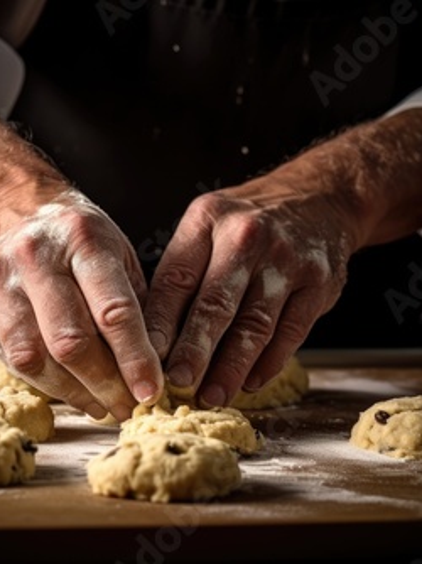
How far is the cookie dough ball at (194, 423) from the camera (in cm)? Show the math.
Endpoints: (120, 425), (261, 442)
Physical size ≈ 6.7 cm
Size in pixels = √((261 - 120)² + (442 - 425)²) = 142 px
Focal length ≈ 1180 px
Distance = focal length · physical size / size in pixels = 1180 · 6.7 / 142 = 55.7 cm
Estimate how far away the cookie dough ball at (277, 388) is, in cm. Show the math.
Endpoints: (231, 406), (299, 360)
Physical size ≈ 4.8 cm
Size in pixels = √((299 - 231)² + (406 - 360)²) = 82 px
Distance = focal length · physical size / size in pixels = 1180 · 4.8 / 82 = 69.1 cm
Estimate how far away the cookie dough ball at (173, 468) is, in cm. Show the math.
Endpoints: (86, 472), (240, 466)
Physical size ≈ 6.3 cm
Size in pixels = √((240 - 86)² + (472 - 466)²) = 154 px
Distance = focal length · physical size / size in pixels = 1180 · 6.3 / 154 = 48.3 cm
